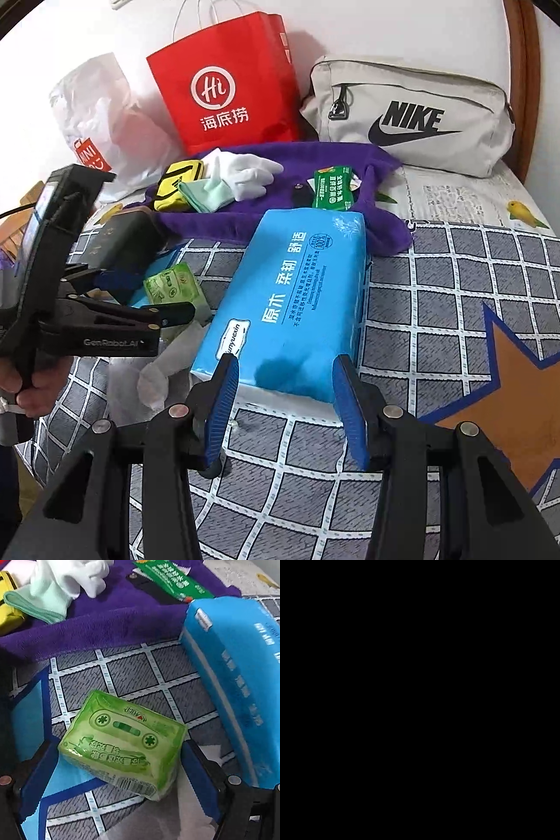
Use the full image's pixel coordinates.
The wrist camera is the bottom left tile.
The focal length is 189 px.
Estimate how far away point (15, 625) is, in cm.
15.9
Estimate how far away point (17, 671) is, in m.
0.164
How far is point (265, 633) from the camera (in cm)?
11.0
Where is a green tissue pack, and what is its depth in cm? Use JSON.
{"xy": [123, 743], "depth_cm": 10.7}
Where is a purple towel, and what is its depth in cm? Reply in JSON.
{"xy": [92, 632], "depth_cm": 15.2}
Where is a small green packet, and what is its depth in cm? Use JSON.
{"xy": [172, 577], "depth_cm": 21.4}
